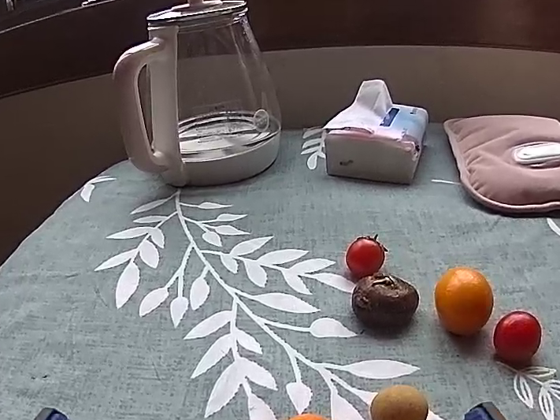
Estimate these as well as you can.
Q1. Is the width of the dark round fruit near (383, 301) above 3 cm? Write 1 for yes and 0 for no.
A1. 1

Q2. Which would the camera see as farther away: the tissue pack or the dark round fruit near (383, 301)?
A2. tissue pack

